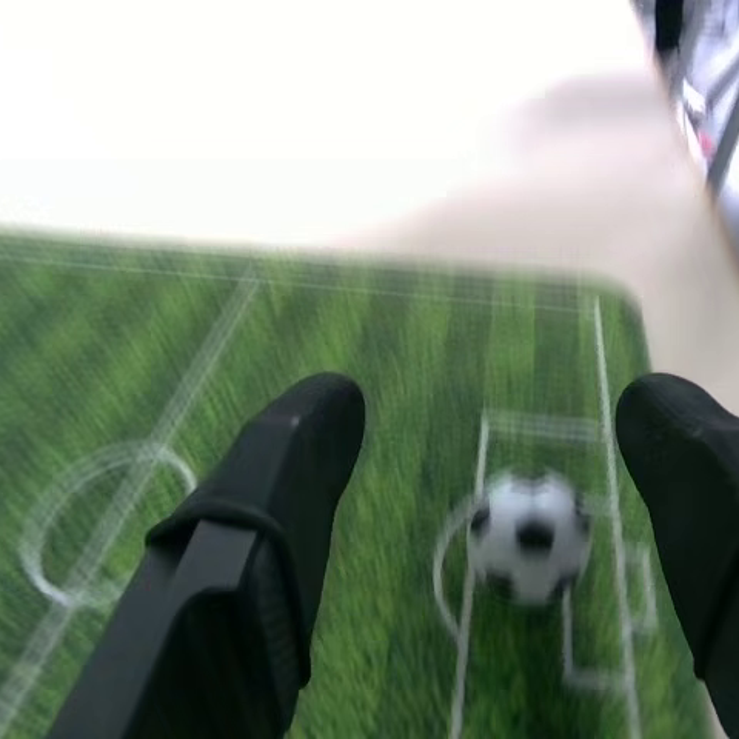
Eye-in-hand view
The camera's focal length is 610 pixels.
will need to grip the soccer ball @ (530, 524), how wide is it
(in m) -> The soccer ball @ (530, 524) has a width of 0.024 m.
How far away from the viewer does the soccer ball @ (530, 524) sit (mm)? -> The camera is separated from the soccer ball @ (530, 524) by 112 mm.
